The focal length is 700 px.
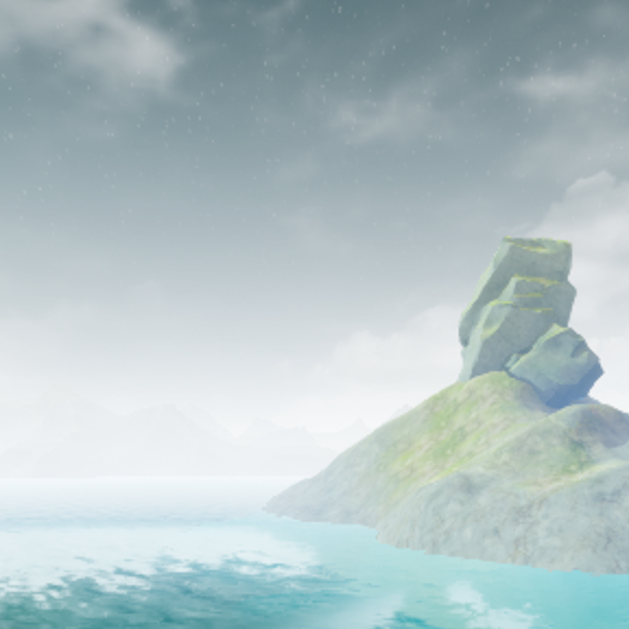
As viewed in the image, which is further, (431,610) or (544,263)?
(544,263)

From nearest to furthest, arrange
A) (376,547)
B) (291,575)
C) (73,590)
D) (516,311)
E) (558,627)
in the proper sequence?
1. (558,627)
2. (376,547)
3. (291,575)
4. (73,590)
5. (516,311)

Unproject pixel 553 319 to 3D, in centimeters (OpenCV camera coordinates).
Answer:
(2063, 97, 6532)

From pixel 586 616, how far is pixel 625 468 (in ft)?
31.8

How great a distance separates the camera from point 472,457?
49.2 meters

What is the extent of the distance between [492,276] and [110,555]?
43.7m

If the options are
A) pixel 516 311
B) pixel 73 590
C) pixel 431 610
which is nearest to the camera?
pixel 431 610

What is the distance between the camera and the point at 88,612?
5069 cm

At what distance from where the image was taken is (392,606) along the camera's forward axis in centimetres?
3411

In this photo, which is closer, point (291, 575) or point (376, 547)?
point (376, 547)

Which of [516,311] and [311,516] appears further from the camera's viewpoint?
[516,311]

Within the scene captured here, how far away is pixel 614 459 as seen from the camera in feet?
124

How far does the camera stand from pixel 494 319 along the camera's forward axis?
66194 millimetres

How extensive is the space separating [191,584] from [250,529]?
10175 mm

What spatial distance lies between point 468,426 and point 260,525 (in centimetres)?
1997

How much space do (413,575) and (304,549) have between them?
57.6 feet

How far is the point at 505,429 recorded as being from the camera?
169 ft

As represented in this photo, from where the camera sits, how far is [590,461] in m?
39.0

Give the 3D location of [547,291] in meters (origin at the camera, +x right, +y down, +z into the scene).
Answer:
(20.51, -1.57, 67.01)

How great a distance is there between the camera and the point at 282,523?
5624cm

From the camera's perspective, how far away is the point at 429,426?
200 ft

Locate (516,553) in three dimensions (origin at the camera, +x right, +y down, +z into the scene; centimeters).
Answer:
(917, 1126, 3296)

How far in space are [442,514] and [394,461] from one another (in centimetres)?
2113
